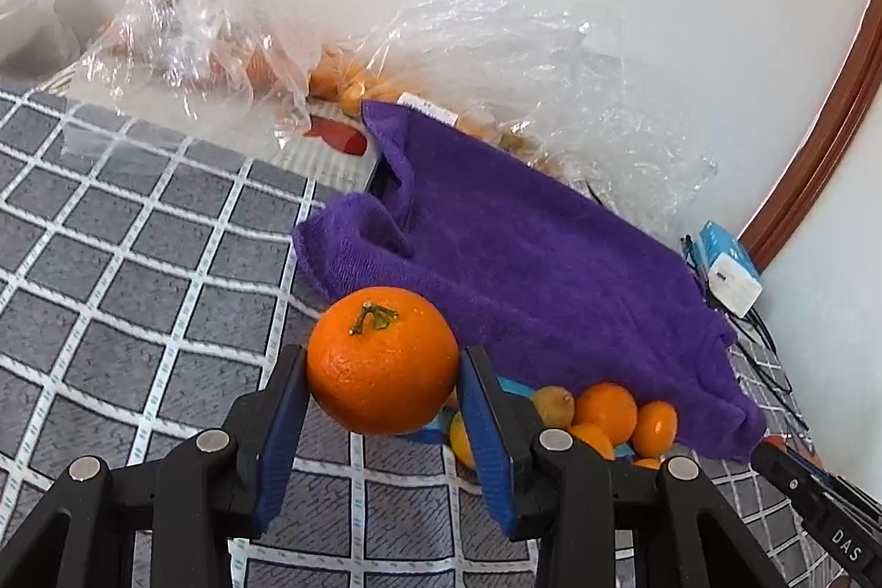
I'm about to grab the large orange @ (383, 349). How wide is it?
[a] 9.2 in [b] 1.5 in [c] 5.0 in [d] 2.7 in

[b]

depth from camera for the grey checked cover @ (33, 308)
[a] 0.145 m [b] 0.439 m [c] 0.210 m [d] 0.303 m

[a]

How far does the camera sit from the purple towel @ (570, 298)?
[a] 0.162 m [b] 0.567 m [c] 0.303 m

[c]

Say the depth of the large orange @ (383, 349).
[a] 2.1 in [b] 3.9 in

[b]

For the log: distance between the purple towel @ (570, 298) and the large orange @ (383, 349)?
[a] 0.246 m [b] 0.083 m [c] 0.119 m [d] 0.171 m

[a]

